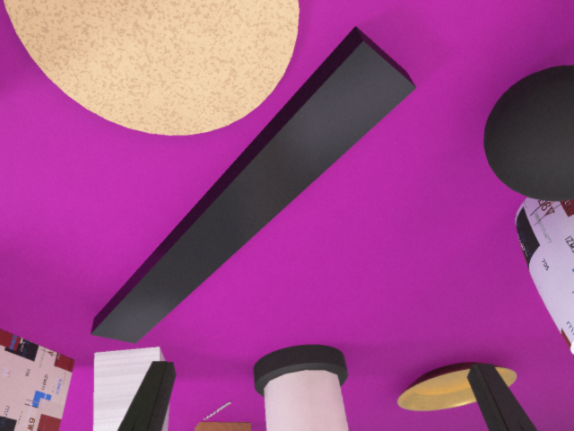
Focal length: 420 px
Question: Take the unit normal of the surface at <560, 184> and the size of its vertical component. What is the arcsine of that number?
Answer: 67 deg

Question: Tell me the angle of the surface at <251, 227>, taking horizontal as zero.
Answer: 0 deg

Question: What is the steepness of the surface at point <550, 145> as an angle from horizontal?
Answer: 50 deg

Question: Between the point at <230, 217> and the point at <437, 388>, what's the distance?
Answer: 408 mm

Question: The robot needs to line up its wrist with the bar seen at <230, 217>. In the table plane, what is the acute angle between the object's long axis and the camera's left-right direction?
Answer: 50 deg

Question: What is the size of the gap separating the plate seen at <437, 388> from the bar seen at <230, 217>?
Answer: 294 mm

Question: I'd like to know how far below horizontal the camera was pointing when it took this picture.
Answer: 41 deg

